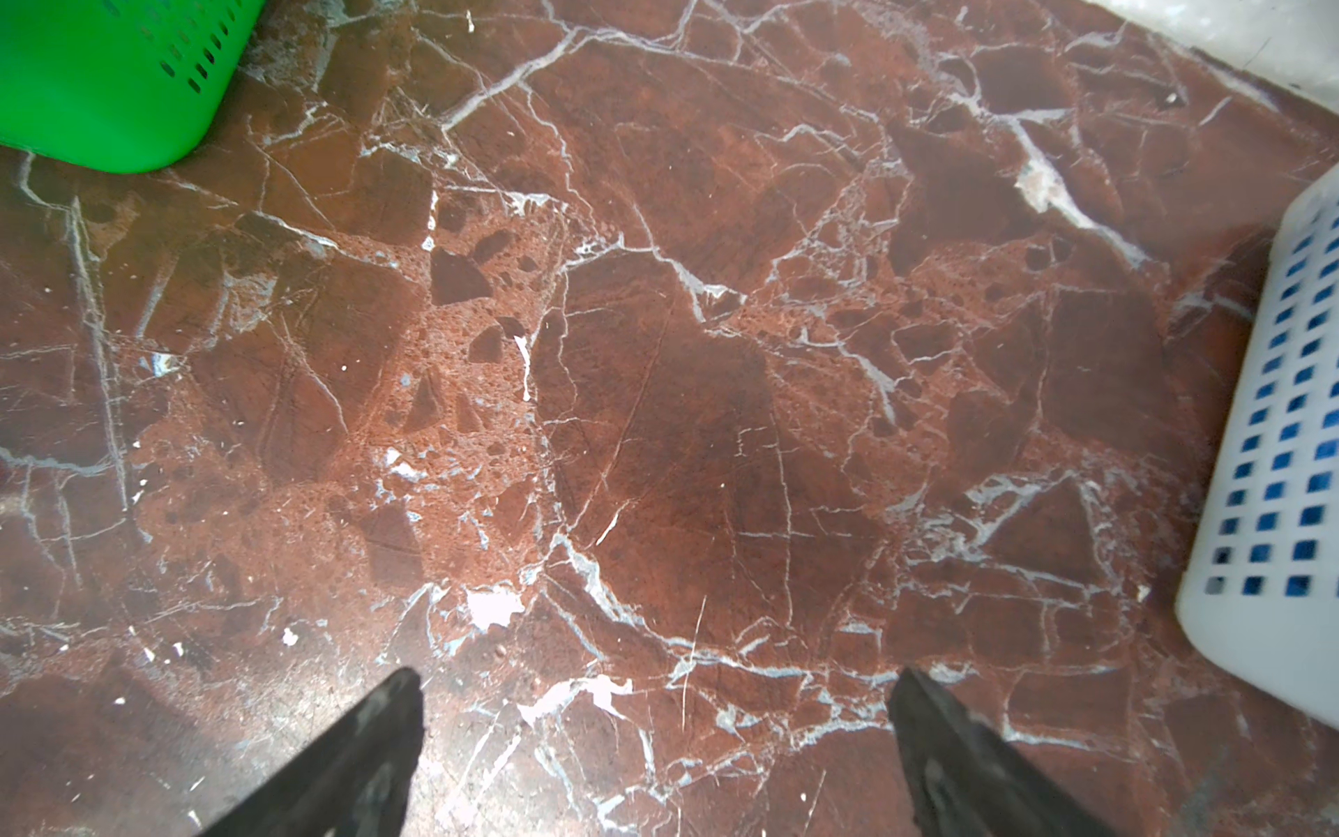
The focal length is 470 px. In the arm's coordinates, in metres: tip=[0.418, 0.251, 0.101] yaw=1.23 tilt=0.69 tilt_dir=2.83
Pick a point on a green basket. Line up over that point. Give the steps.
Green basket: pixel (114, 71)
Going straight down, the gripper lands at: (651, 616)
Gap right in the picture ≈ -0.197 m
Gap up in the picture ≈ 0.185 m
Picture right, in the arm's axes = (cos(yaw), sin(yaw)) = (cos(1.23), sin(1.23)) = (0.334, 0.942)
Picture up, in the arm's axes = (-sin(yaw), cos(yaw)) = (-0.942, 0.334)
Move = gap right × picture right + gap up × picture up = -0.197 × (0.334, 0.942) + 0.185 × (-0.942, 0.334) = (-0.240, -0.124) m
New position = tip + move = (0.418, 0.251) + (-0.240, -0.124) = (0.178, 0.127) m
Distance to move = √((-0.240)² + (-0.124)²) = 0.270 m
Lined up before the move (within 0.02 m)? 0.270 ≥ 0.02, so no
